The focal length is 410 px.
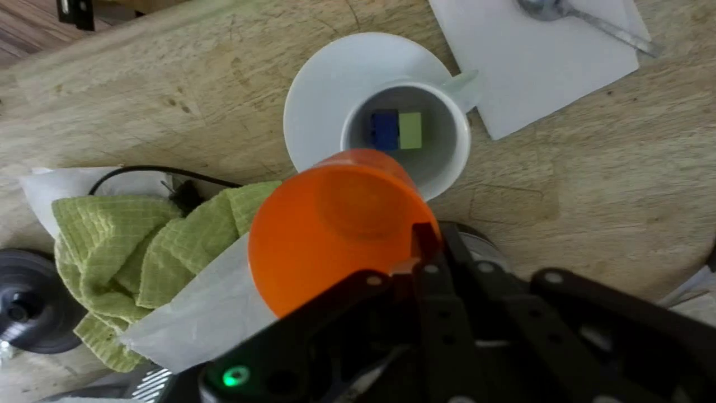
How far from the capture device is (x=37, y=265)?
46.7 cm

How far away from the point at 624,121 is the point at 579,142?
4.3 centimetres

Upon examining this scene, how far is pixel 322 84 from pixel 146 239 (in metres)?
0.24

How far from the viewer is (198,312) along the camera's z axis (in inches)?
15.55

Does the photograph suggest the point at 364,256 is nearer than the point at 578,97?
Yes

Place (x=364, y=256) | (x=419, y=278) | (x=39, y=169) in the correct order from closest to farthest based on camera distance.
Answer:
(x=419, y=278), (x=364, y=256), (x=39, y=169)

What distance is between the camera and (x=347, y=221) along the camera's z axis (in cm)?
22.0

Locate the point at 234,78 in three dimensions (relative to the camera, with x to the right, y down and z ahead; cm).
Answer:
(-12.2, -12.2, 39.7)

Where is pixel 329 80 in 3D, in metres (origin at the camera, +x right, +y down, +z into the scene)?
(-0.030, -0.116, 0.384)

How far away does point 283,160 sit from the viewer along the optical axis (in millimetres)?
427

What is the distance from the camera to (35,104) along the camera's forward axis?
16.25 inches

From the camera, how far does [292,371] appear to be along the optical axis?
0.09 m

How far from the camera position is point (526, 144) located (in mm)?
405

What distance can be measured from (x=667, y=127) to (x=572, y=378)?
16.57 inches

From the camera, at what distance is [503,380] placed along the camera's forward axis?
0.279ft

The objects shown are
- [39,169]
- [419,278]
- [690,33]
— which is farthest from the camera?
[39,169]

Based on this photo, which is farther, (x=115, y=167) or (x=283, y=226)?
(x=115, y=167)

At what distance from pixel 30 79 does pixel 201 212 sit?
0.683 ft

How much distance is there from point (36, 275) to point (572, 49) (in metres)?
0.61

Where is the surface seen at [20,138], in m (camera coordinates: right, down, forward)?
(-0.354, -0.069, 0.427)

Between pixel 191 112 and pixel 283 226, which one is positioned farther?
pixel 191 112

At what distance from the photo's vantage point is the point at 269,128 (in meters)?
0.41

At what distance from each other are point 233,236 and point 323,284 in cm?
26.1
